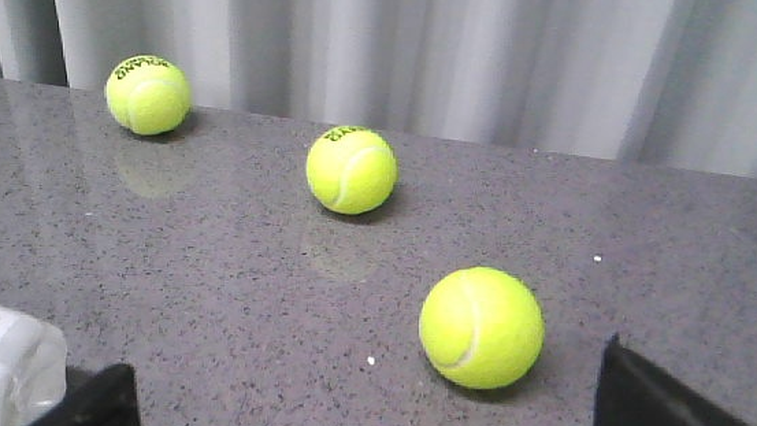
How far sideways must you move the gripper to be aligned with the ball at pixel column 479, row 325? Tell me briefly. Answer: My estimate is 2.3 inches right.
Forward distance along the approach axis, fingertips to the ball at pixel column 479, row 325? Tell me briefly. Answer: Around 8.2 inches to go.
